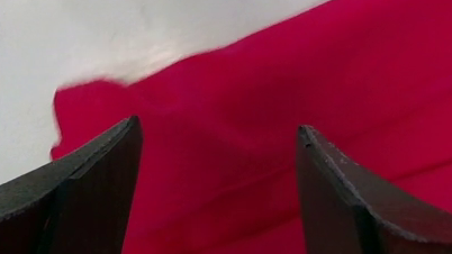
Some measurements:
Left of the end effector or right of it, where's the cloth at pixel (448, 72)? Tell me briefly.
Pretty sure it's right.

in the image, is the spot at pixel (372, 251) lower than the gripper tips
Yes.

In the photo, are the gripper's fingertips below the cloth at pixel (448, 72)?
Yes.

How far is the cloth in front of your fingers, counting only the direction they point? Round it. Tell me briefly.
8 cm more.

